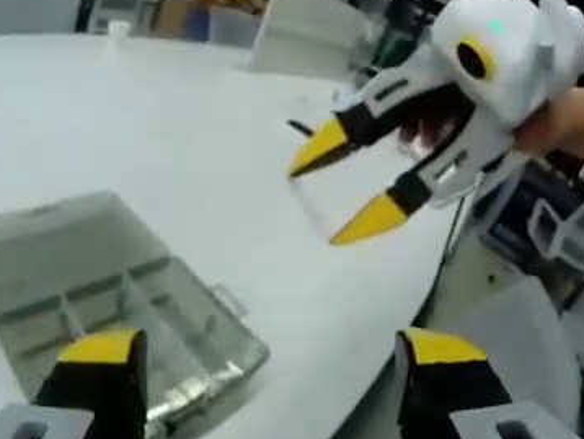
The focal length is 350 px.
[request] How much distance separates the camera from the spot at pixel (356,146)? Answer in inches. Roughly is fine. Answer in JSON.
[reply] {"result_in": 9}
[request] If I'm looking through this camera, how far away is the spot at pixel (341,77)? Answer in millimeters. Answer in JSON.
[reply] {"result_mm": 1624}
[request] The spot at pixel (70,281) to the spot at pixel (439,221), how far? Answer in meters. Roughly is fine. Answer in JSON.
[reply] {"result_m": 0.66}
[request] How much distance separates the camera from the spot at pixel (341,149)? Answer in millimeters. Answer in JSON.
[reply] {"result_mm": 223}
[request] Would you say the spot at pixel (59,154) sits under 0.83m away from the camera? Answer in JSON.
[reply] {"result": true}
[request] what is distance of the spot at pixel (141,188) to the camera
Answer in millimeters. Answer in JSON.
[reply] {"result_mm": 399}
